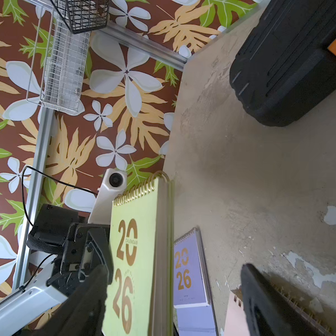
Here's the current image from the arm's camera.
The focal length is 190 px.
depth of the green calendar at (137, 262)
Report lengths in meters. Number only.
0.142
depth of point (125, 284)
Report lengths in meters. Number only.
0.158
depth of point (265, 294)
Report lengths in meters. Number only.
0.071
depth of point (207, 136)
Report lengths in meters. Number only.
0.476
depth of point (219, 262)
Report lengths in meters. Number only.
0.368
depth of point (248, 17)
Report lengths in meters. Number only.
0.433
